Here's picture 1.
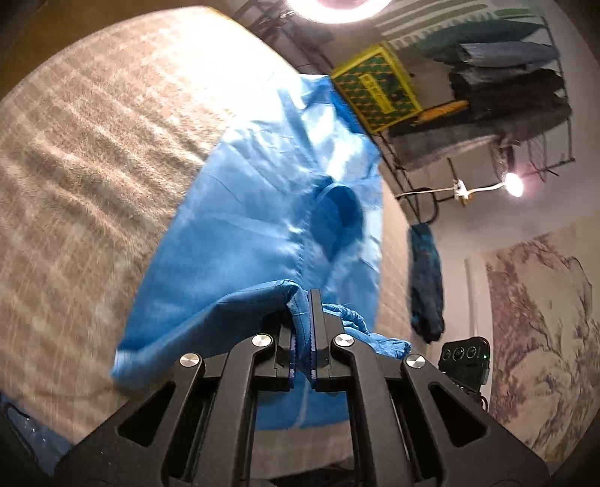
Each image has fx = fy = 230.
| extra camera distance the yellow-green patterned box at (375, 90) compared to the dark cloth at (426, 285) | 212 mm |
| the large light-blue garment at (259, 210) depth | 229 mm |
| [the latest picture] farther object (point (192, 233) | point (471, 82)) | point (471, 82) |
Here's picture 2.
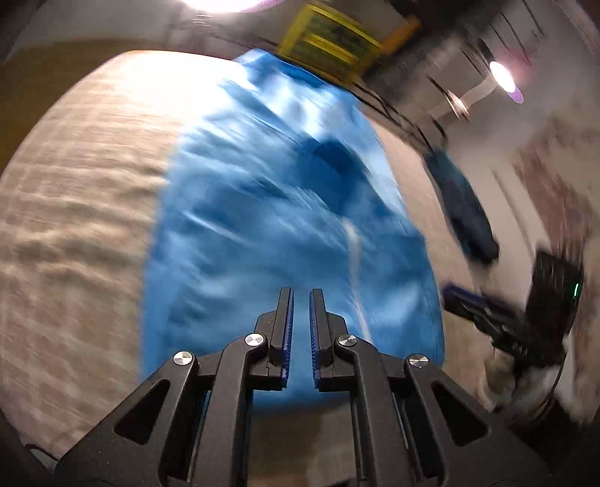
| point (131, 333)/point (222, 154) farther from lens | point (222, 154) |
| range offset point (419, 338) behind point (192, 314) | 65 mm |
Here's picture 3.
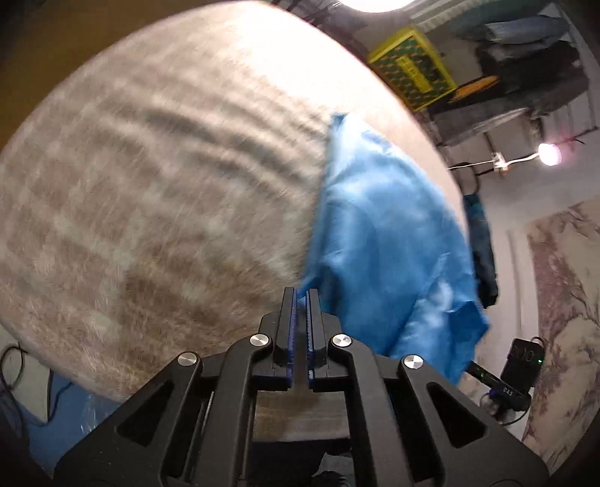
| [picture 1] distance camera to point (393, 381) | 63 mm |
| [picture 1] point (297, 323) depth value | 94 mm |
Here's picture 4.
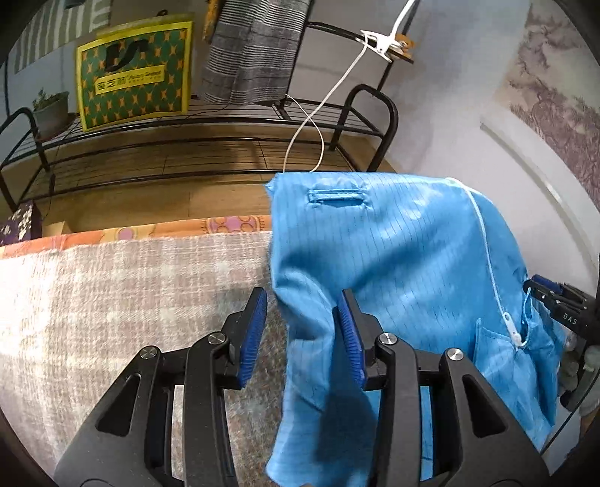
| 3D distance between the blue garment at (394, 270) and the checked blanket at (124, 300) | 203 mm |
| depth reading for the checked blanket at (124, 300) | 140 mm |
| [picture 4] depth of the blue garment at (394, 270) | 144 mm |
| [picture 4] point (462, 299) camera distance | 142 mm |
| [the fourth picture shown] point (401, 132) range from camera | 1080 mm |
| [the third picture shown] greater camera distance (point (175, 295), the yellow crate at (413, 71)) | the yellow crate at (413, 71) |
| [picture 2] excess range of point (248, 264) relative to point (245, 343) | 95 mm |
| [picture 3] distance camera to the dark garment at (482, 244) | 561 mm |
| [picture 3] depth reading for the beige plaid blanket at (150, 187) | 124 mm |
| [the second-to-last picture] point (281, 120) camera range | 221 mm |
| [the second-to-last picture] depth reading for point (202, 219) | 142 mm |
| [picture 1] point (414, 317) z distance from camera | 565 mm |
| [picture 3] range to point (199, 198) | 145 mm |
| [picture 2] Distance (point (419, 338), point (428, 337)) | 18 mm |
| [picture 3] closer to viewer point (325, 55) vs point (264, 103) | point (264, 103) |
